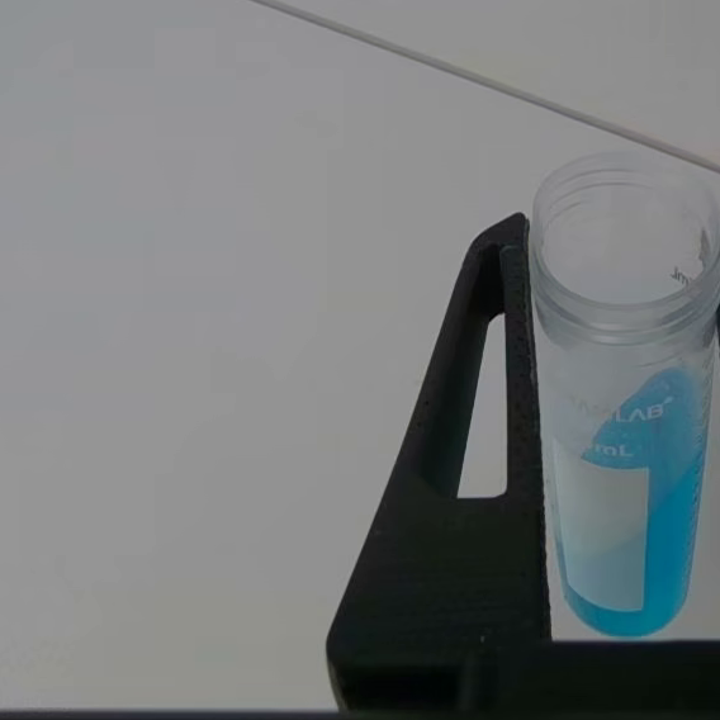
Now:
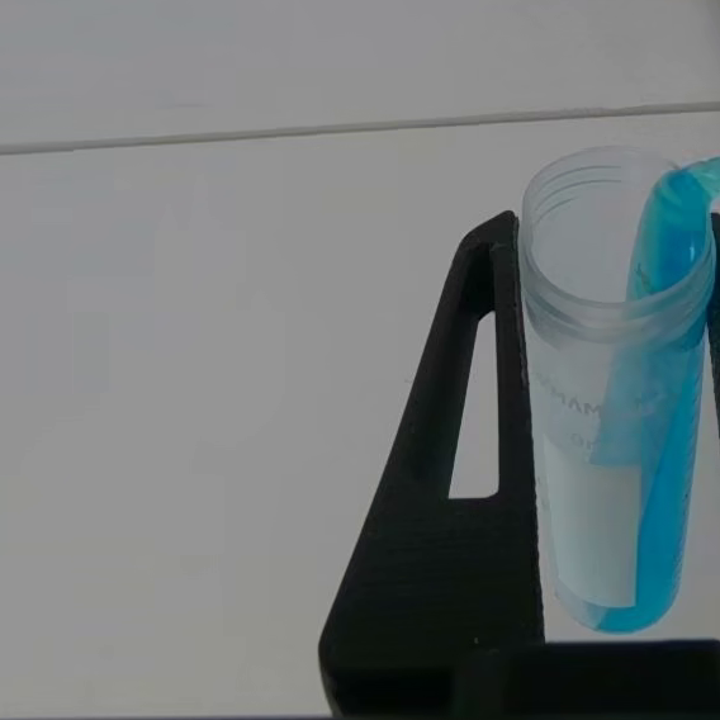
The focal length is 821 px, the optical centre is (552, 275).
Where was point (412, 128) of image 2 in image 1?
[536, 107]
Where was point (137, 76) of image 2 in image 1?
out of view
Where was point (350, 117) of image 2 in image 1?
[483, 72]
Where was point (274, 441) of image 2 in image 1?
[312, 355]
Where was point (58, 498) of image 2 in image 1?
[79, 330]
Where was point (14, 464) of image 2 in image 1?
[44, 278]
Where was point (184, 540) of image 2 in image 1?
[193, 419]
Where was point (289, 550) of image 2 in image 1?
[293, 466]
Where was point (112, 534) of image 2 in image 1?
[122, 386]
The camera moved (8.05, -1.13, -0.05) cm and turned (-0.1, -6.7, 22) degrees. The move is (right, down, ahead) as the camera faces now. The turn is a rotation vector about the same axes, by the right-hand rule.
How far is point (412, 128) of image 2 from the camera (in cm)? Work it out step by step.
Match in image 1: (536, 107)
Lens distortion: small
Corrected for the turn = (536, 107) rotated by (0.1, 6.7, -22) degrees = (568, 106)
Parallax in x = 568 − 412 = 156 px
Pixels from centre = 568 − 552 = 16 px
Depth = (focal length × move right − pixels from centre × move ahead) ÷ parallax = (821 × 8.05 − 16 × (-0.05)) ÷ 156 = (6609.05 − (-0.8)) ÷ 156 = 6609.85 ÷ 156 = 42.4 cm
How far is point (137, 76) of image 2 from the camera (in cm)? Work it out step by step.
Match in image 1: out of view, so can't triangulate
Depth ≈ 41.9 cm
